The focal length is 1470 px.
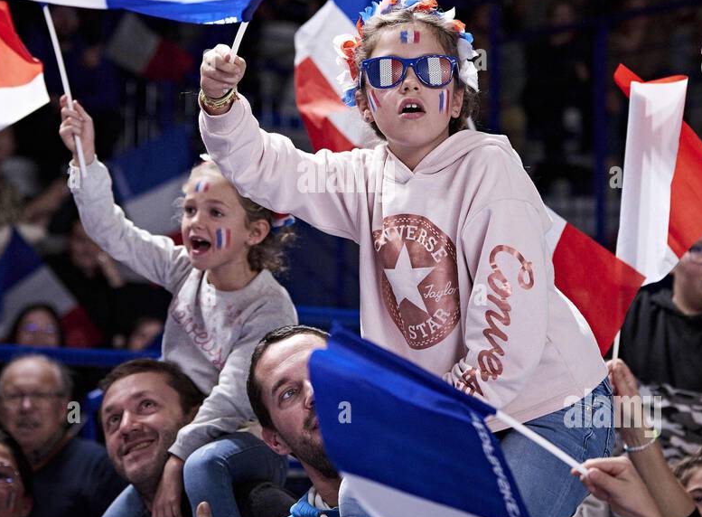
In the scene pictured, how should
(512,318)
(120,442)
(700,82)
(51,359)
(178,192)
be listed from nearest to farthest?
(512,318) → (120,442) → (51,359) → (178,192) → (700,82)

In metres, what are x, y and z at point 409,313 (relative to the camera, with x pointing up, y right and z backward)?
(-0.12, 0.12, -3.12)

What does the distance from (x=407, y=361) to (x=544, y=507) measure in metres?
0.51

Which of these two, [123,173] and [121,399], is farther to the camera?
[123,173]

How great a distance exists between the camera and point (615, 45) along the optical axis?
26.7ft

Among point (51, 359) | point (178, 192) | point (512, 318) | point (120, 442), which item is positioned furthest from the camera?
point (178, 192)

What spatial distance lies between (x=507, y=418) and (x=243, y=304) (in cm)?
150

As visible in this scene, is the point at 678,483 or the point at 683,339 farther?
the point at 683,339

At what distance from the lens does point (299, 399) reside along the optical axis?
330 centimetres

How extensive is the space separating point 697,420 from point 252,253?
143cm

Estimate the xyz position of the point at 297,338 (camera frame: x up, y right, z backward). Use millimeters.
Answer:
(-183, -122, -3367)

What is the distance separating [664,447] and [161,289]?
2.77 meters

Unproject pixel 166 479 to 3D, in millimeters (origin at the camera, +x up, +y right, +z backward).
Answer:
(-584, -488, -3895)

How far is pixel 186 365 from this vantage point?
4301mm

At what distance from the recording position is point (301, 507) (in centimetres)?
334

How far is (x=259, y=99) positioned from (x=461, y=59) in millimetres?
4384

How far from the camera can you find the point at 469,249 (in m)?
3.05

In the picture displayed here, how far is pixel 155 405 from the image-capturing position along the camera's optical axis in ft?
13.2

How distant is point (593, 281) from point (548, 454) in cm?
90

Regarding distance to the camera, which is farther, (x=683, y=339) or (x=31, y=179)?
(x=31, y=179)

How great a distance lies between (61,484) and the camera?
457 cm

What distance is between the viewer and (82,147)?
13.5 feet

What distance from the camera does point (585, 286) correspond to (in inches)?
151
